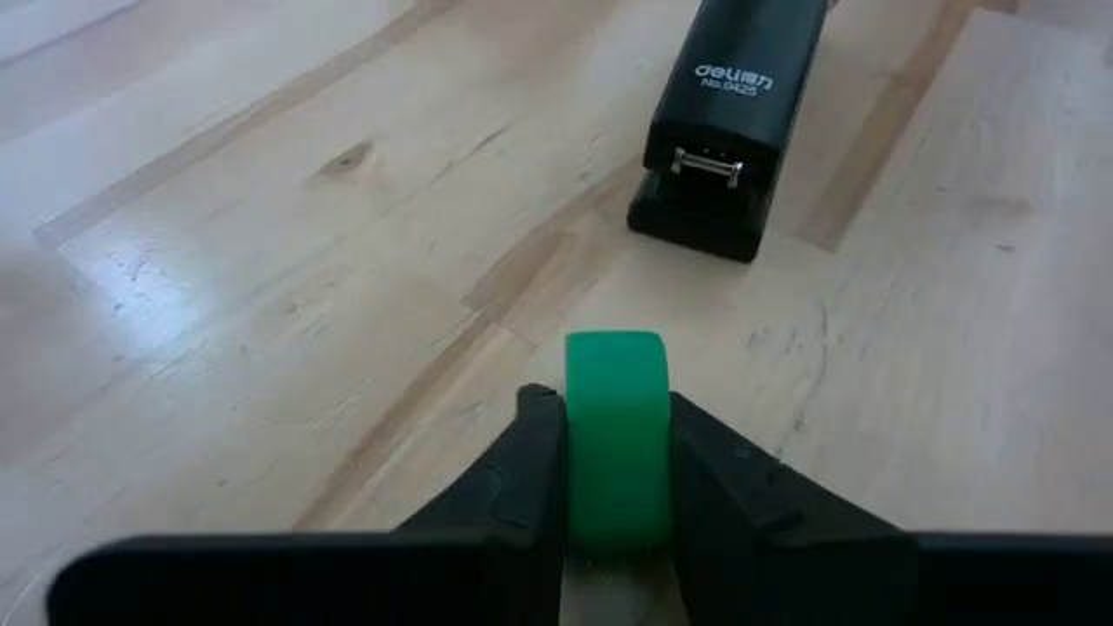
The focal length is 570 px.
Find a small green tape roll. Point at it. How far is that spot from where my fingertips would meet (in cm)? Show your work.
Where the fingertips would meet: at (613, 416), depth ≈ 11.0 cm
Small green tape roll: at (616, 367), depth ≈ 10.1 cm
Forward = object depth − fingertip depth = 10.1 − 11.0 = -0.9 cm
Right of the fingertips ≈ 0.0 cm
Down from the fingertips ≈ -1.0 cm
Straight-line distance = √(forward² + right² + down²) = √((-0.9)² + 0.0² + (-1.0)²) = 1.3 cm
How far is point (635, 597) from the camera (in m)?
0.10
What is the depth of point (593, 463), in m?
0.09
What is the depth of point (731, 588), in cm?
6.6
